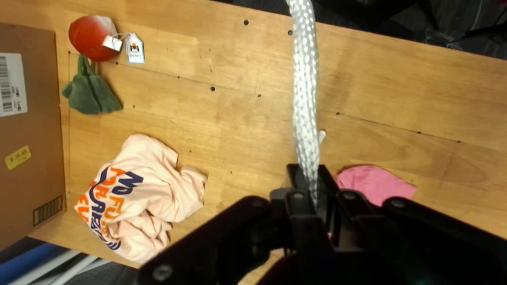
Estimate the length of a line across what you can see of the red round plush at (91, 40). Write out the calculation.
Physical span ≈ 6.5 cm
Endpoints: (79, 52), (106, 27)
Apparent span = √((106 − 79)² + (52 − 27)²) = 37 px
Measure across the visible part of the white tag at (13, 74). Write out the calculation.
Physical span ≈ 10.6 cm
Endpoints: (13, 53), (13, 114)
Apparent span = 114 − 53 = 61 px
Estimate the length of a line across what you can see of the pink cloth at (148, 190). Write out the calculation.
Physical span ≈ 20.9 cm
Endpoints: (103, 241), (177, 158)
Apparent span = √((177 − 103)² + (241 − 158)²) = 111 px
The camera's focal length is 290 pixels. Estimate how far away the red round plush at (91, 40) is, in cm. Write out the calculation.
Distance = focal length × physical span / apparent span = 290 × 6.5 / 37 = 50.9 cm
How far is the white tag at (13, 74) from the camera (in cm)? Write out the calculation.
Distance = focal length × physical span / apparent span = 290 × 10.6 / 61 = 50.4 cm
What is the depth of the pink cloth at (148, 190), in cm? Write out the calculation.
Distance = focal length × physical span / apparent span = 290 × 20.9 / 111 = 54.6 cm
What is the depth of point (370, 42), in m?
0.499
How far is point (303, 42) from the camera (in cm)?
15.7
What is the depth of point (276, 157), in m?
0.571
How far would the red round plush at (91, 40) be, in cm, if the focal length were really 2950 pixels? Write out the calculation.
Distance = focal length × physical span / apparent span = 2950 × 6.5 / 37 = 518.2 cm
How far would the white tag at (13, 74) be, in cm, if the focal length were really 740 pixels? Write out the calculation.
Distance = focal length × physical span / apparent span = 740 × 10.6 / 61 = 128.6 cm
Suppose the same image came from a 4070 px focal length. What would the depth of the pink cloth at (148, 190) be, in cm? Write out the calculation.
Distance = focal length × physical span / apparent span = 4070 × 20.9 / 111 = 766.3 cm
